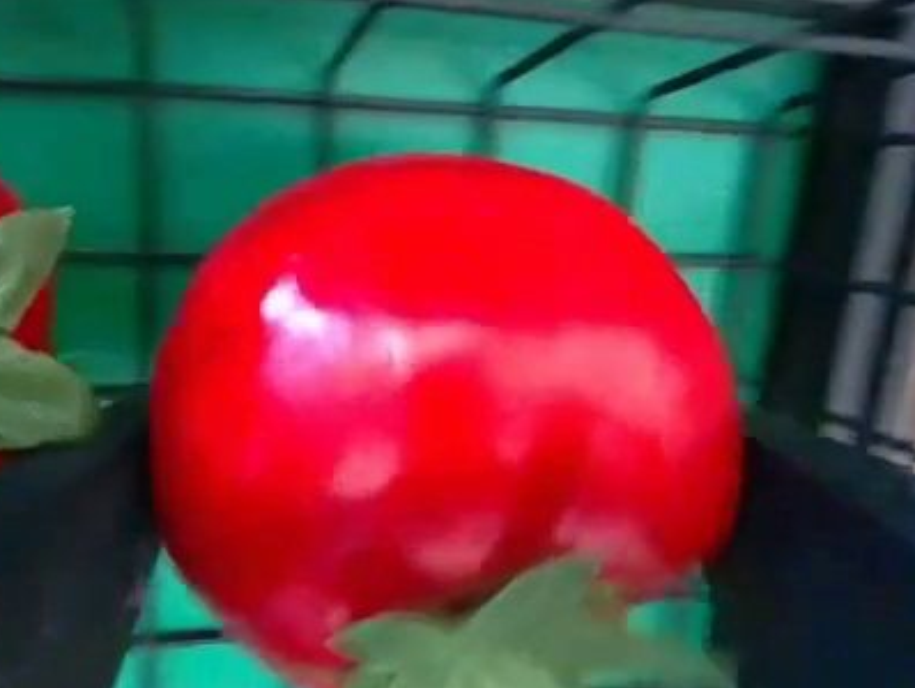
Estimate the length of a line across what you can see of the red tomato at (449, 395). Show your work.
Physical size ≈ 6.5 cm
Opposite edges: (155, 484), (706, 319)
Size in the image = sqrt((706 - 155)^2 + (484 - 319)^2) = 575 px
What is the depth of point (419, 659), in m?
0.072
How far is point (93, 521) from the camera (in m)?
0.079
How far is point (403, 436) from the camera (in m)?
0.074
